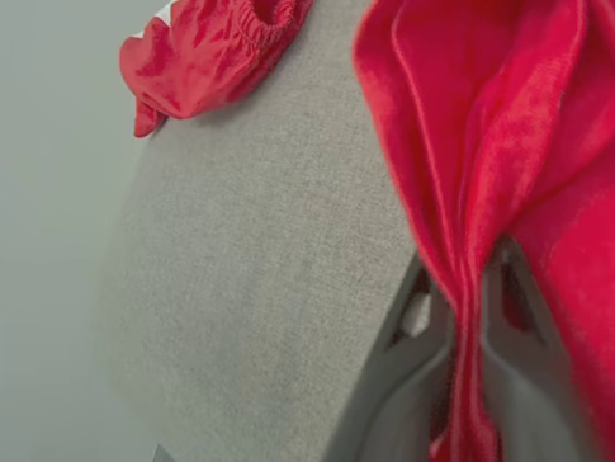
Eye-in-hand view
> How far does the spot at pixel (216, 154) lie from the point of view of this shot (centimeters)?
42.6 cm
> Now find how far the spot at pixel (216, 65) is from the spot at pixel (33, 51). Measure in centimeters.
53.3 cm
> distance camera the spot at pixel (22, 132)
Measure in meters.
0.830 m
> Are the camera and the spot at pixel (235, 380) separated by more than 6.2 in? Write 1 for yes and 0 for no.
1
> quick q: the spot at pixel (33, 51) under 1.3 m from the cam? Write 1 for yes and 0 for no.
1
